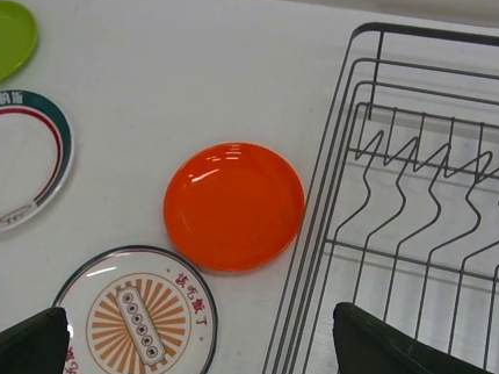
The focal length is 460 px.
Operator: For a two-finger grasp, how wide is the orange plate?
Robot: Around 15.0 cm
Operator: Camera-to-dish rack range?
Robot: Around 46.8 cm
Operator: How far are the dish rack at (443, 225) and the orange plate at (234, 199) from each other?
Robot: Around 21.8 cm
